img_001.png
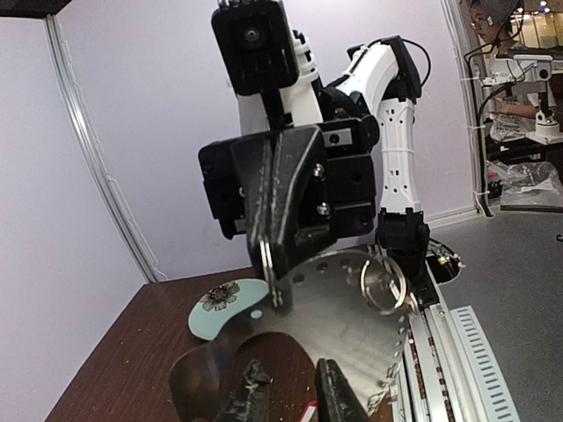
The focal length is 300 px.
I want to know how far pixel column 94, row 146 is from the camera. Around 746 millimetres.
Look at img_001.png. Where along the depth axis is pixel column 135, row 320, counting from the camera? Depth: 690 millimetres.
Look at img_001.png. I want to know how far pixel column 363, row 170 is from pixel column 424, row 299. That's roughly 403 millimetres.
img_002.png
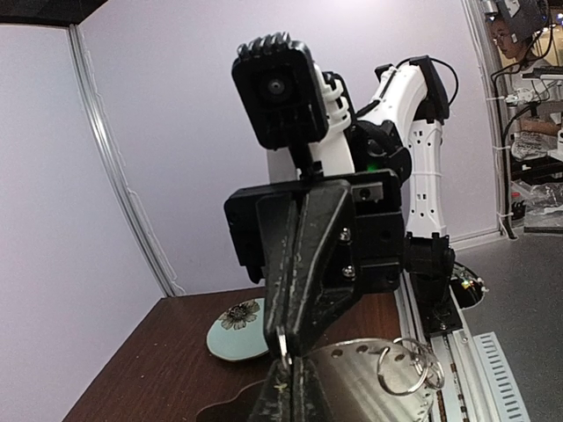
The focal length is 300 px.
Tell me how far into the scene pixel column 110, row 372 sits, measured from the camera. It's about 569 millimetres away.
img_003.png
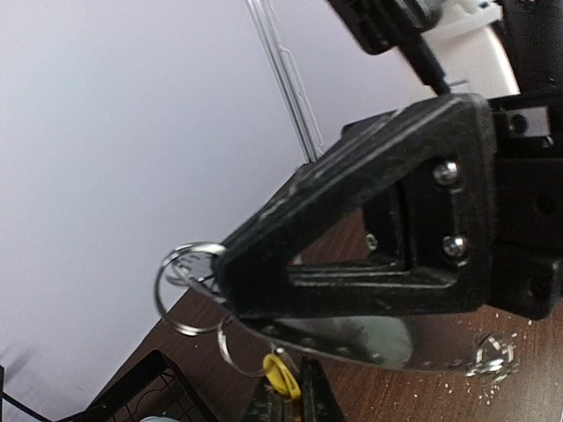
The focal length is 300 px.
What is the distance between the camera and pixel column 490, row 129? Approximately 67 millimetres.
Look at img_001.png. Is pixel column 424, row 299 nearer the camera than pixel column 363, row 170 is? no
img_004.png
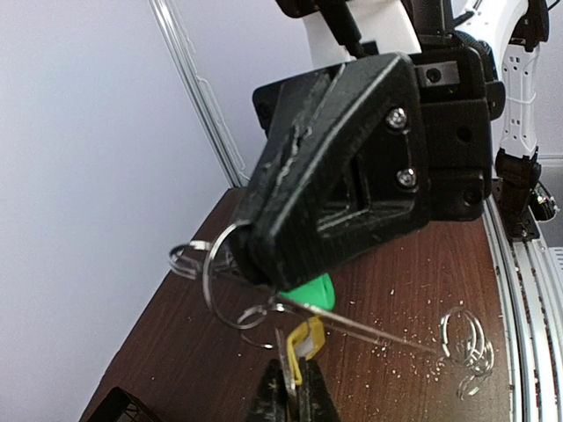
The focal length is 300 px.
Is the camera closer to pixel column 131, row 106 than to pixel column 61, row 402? no
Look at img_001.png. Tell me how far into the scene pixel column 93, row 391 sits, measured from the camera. Estimated at 467 millimetres.
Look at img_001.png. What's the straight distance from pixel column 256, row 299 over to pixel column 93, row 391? Just about 431 millimetres.
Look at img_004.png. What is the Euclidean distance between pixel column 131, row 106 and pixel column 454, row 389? Roughly 815 millimetres.
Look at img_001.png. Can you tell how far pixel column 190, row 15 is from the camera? Pixel column 190, row 15 sits about 570 millimetres away.
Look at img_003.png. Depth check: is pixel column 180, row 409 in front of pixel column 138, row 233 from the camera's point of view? yes
